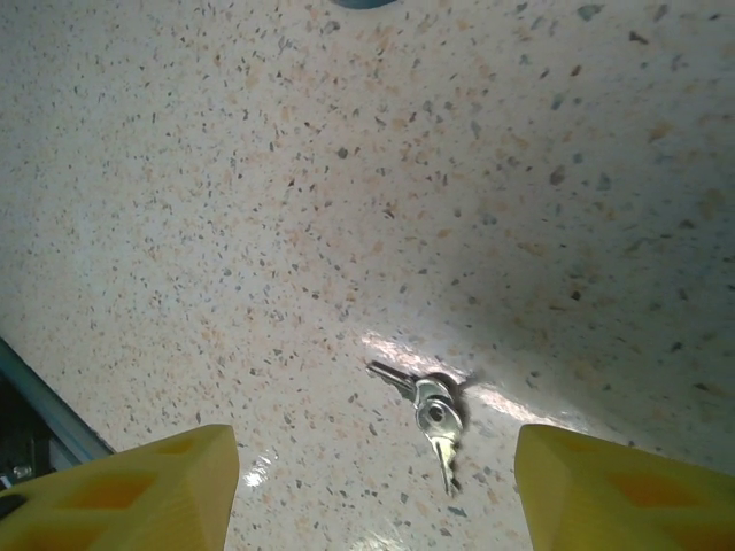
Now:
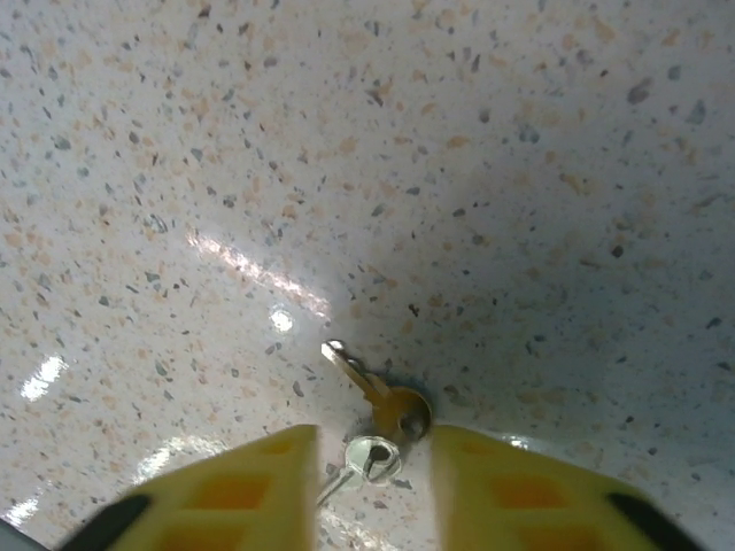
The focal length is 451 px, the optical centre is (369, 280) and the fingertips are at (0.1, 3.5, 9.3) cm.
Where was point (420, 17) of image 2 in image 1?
[406, 159]
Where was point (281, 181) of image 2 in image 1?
[343, 277]
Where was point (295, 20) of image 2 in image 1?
[339, 176]
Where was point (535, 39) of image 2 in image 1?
[478, 157]
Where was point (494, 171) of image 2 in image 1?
[472, 249]
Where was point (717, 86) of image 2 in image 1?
[612, 162]
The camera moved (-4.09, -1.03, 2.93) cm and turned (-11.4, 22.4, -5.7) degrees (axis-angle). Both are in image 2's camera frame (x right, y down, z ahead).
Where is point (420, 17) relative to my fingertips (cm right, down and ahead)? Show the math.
In image 1: (406, 159)
Lens distortion: small
Corrected for the turn = (406, 159) rotated by (11.4, -22.4, 5.7) degrees = (239, 43)
Disparity in x = 239 - 420 = -181 px
Pixels from centre = 239 - 369 = -130 px
Depth = (focal length * move right - pixels from centre * move ahead) / disparity = (451 * (-4.09) - (-130) * 2.93) / (-181) = (-1844.59 - (-380.9)) / (-181) = -1463.69 / (-181) = 8.1 cm
Right of the camera = (x - centre x) * depth / focal length = (420 - 369) * 8.1 / 451 = 0.9 cm
Down from the camera = (y - centre y) * depth / focal length = (17 - 280) * 8.1 / 451 = -4.7 cm
Offset = (right, down, depth) - fingertips = (0.9, -4.7, 8.1) - (0.1, 3.5, 9.3) = (0.8, -8.2, -1.2) cm
If I closed now, would that point be between the fingertips? no
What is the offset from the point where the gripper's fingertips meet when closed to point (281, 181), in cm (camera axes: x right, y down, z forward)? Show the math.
In image 1: (343, 277)
Lens distortion: small
Corrected for the turn = (343, 277) rotated by (11.4, -22.4, 5.7) degrees = (154, 167)
Disparity in x = 154 - 281 = -127 px
Pixels from centre = 154 - 369 = -215 px
Depth = (focal length * move right - pixels from centre * move ahead) / disparity = (451 * (-4.09) - (-215) * 2.93) / (-127) = (-1844.59 - (-629.95)) / (-127) = -1214.64 / (-127) = 9.6 cm
Right of the camera = (x - centre x) * depth / focal length = (281 - 369) * 9.6 / 451 = -1.9 cm
Down from the camera = (y - centre y) * depth / focal length = (181 - 280) * 9.6 / 451 = -2.1 cm
Offset = (right, down, depth) - fingertips = (-1.9, -2.1, 9.6) - (0.1, 3.5, 9.3) = (-2.0, -5.6, 0.3) cm
If I closed now, would that point be between the fingertips? no
